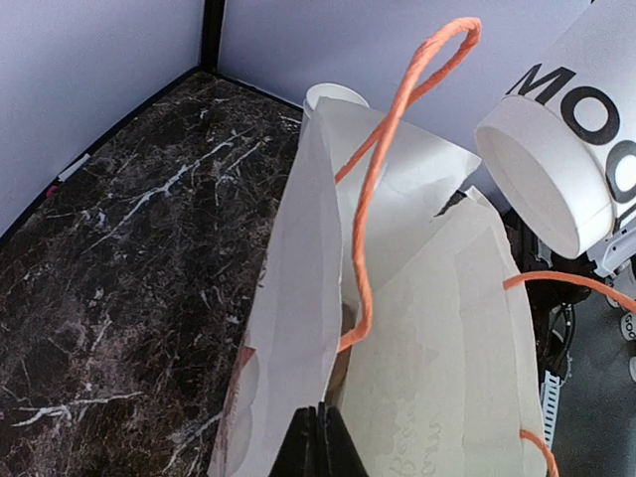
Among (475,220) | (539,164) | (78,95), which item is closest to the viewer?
(539,164)

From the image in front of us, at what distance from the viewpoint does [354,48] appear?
53.6cm

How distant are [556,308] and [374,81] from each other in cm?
52.5

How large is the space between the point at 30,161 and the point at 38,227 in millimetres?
93

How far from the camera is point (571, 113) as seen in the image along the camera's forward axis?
0.076 meters

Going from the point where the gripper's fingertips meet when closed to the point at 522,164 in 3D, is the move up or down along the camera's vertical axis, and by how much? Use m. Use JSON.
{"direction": "up", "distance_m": 0.078}

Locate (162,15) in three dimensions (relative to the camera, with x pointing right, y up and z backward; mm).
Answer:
(-248, 379, -453)

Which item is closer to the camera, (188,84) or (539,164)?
(539,164)

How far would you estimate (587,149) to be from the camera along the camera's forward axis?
7.3cm

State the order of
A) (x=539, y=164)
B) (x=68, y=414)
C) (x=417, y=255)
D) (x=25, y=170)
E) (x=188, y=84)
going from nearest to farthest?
(x=539, y=164)
(x=417, y=255)
(x=68, y=414)
(x=25, y=170)
(x=188, y=84)

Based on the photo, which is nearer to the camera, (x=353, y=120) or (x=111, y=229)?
(x=353, y=120)

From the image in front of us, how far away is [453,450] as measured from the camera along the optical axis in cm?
15.2

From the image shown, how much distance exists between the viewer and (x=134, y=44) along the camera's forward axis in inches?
17.12

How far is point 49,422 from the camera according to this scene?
252 mm

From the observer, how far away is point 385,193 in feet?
0.708

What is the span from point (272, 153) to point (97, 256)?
0.985 ft

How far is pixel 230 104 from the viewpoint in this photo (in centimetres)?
56.2

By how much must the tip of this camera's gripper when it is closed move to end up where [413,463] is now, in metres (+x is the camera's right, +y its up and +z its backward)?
(0.061, -0.081, -0.076)

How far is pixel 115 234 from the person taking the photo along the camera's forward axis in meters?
0.387

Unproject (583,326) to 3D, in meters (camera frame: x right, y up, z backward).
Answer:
(0.531, -0.167, -0.497)

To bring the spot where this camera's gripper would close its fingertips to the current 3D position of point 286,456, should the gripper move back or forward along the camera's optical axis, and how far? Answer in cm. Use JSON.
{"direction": "back", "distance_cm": 2.7}

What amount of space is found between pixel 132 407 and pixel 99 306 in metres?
0.122

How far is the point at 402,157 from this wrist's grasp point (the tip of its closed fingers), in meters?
0.157

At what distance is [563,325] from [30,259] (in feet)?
2.715

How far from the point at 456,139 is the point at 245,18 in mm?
469

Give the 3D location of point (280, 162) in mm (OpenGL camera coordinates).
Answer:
(-44, 119, -516)

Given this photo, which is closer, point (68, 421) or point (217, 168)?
point (68, 421)
